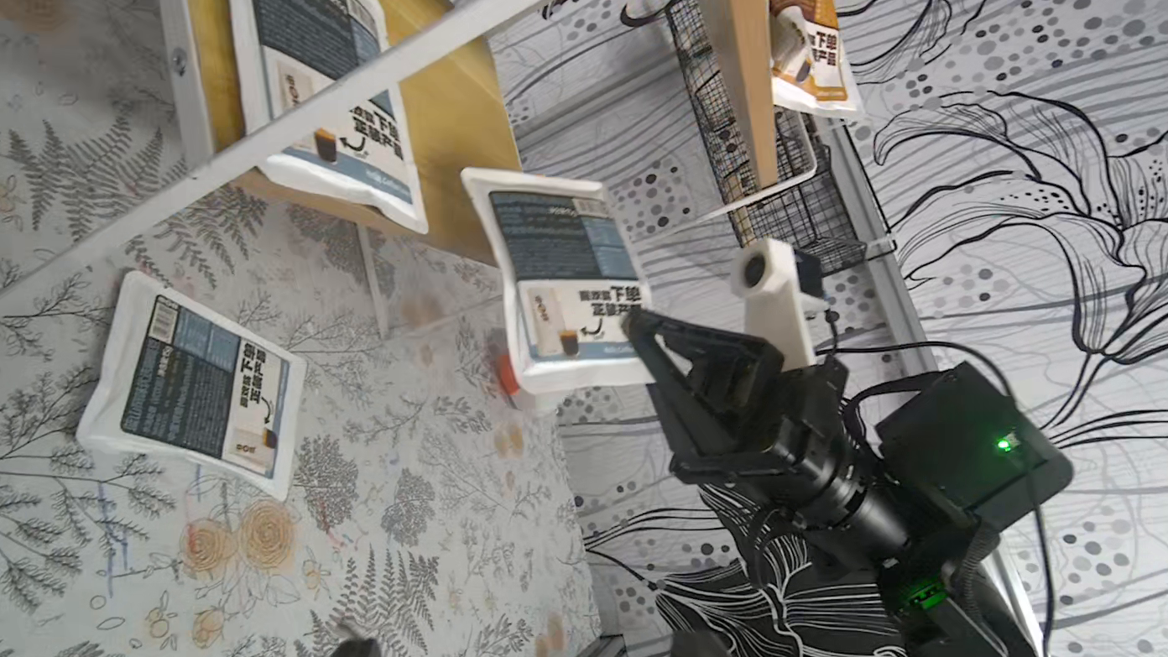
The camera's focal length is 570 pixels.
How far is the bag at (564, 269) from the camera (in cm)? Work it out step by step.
Actual span ~ 12.0 cm
Opposite edges: (540, 176), (595, 385)
Span in the image = sqrt((595 - 540)**2 + (385 - 176)**2) = 216 px
Distance from the camera = focal length * actual span / span in the image = 570 * 12.0 / 216 = 31.7 cm
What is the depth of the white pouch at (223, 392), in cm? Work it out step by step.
Actual span ~ 11.9 cm
Opposite edges: (104, 356), (298, 416)
Span in the image = sqrt((298 - 104)**2 + (416 - 356)**2) = 203 px
Distance from the camera = focal length * actual span / span in the image = 570 * 11.9 / 203 = 33.4 cm
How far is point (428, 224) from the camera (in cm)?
30.4
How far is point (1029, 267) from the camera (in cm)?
66.2
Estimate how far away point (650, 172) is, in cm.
86.9
